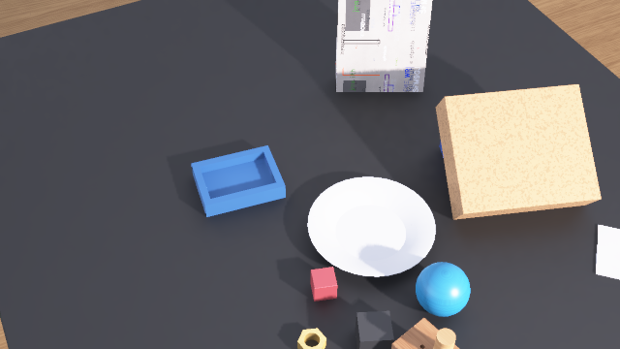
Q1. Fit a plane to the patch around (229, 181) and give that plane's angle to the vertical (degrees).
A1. 90°.

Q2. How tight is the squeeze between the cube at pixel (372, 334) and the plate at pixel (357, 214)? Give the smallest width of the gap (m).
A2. 0.053 metres.

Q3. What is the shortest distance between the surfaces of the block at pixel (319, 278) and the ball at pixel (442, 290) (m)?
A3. 0.082 metres.

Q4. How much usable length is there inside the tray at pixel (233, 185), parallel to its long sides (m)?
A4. 0.081 metres.

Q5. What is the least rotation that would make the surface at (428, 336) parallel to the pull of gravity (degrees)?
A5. 90°.

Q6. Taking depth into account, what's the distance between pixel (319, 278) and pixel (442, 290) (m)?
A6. 0.131 metres.

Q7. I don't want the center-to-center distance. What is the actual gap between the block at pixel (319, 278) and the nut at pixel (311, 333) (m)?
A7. 0.041 metres.

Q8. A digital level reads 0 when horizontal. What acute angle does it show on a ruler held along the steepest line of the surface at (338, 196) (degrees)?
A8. 25°.

